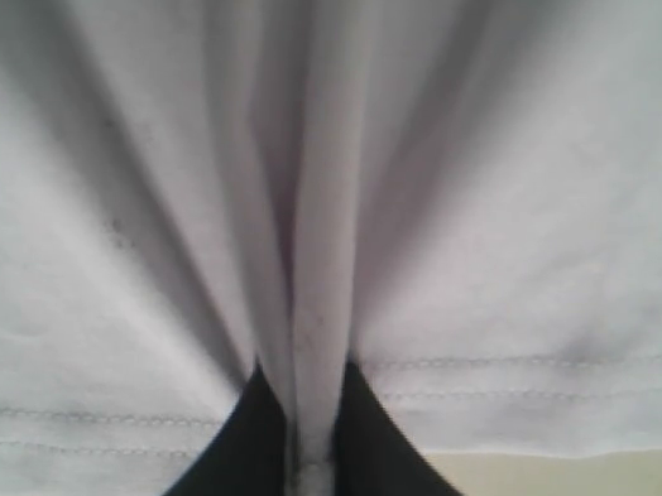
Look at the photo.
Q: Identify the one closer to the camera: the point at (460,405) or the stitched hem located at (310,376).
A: The stitched hem located at (310,376)
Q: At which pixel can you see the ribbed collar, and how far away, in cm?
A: No ribbed collar visible
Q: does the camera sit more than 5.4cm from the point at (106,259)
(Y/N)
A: Y
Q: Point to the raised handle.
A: No raised handle in view
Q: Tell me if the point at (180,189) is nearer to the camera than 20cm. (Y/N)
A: Y
